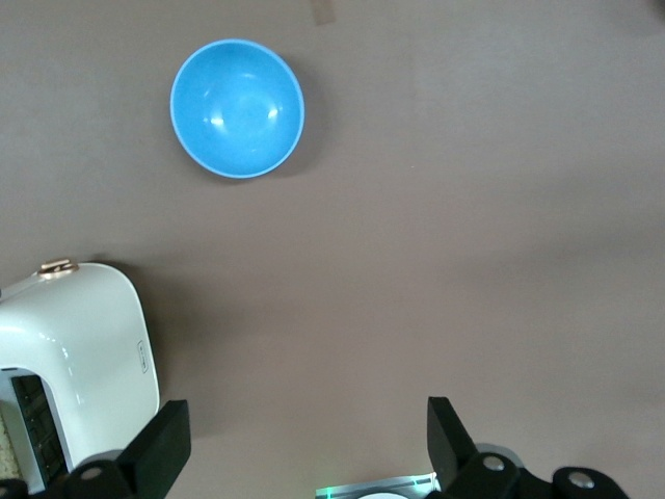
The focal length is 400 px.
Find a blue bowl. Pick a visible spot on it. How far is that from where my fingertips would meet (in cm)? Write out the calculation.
Where the fingertips would meet: pixel (310, 406), depth ≈ 16.4 cm
Blue bowl: pixel (237, 107), depth ≈ 44.5 cm
Ahead = object depth - fingertip depth = 44.5 - 16.4 = 28.1 cm
Right of the fingertips ≈ -9.9 cm
Down from the fingertips ≈ -22.4 cm
Total distance = sqrt(ahead^2 + right^2 + down^2) = sqrt(28.1^2 + (-9.9)^2 + (-22.4)^2) = 37.3 cm
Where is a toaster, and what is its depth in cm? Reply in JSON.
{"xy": [72, 365], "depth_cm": 34.9}
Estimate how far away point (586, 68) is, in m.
0.468
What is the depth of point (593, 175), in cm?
50.3
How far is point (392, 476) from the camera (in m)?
0.606
